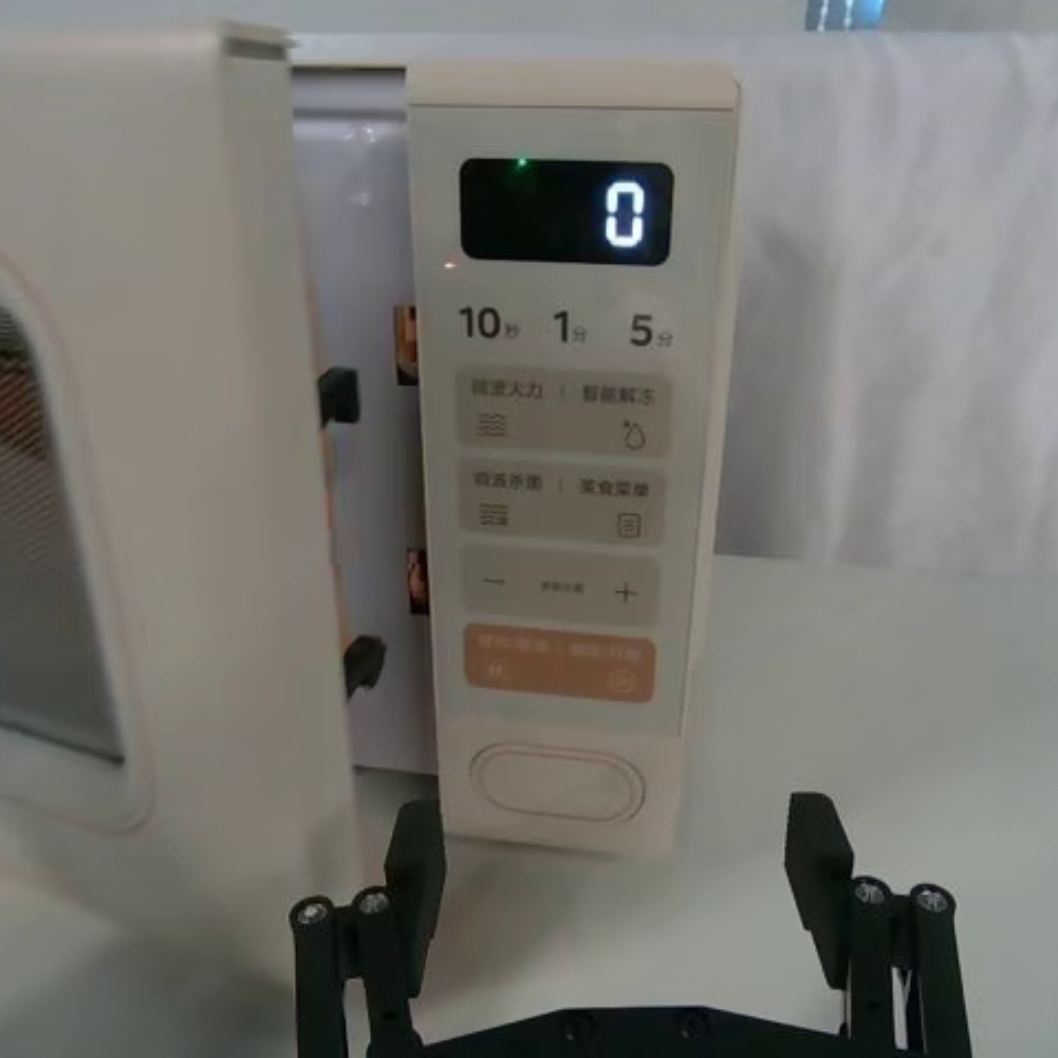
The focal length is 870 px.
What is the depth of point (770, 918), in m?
0.290
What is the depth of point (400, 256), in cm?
22.4
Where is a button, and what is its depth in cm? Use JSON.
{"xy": [556, 776], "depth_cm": 28.4}
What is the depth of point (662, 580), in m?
0.250
